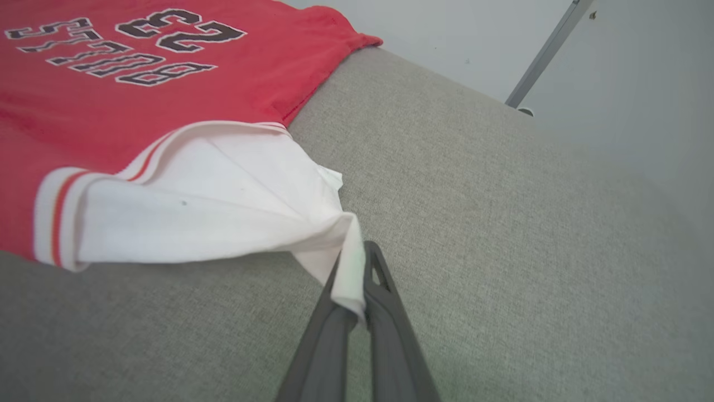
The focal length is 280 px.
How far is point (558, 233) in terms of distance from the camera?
0.729 ft

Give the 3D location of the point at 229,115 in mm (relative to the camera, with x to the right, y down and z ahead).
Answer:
(-91, -61, 197)

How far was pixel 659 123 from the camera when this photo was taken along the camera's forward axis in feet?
1.622

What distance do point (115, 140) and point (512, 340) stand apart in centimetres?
27.4

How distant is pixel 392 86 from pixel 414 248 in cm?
18.5

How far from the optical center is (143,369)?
5.25 inches

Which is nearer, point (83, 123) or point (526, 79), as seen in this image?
point (83, 123)

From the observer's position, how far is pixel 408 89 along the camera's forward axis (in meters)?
0.294

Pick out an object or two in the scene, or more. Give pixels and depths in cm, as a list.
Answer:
- shirt (139, 83): 20.3 cm
- grey cushion (501, 223): 21.3 cm

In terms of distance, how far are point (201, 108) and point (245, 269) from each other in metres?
0.123

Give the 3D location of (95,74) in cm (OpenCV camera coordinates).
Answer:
(-19.6, -9.6, 19.9)

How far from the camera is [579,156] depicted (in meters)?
0.304

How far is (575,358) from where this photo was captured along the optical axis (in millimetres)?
169

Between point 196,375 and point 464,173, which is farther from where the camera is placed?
point 464,173

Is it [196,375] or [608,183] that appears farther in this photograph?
[608,183]

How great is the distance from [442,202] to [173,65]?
246 mm

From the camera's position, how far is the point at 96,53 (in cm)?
21.5

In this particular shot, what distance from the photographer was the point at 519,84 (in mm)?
501
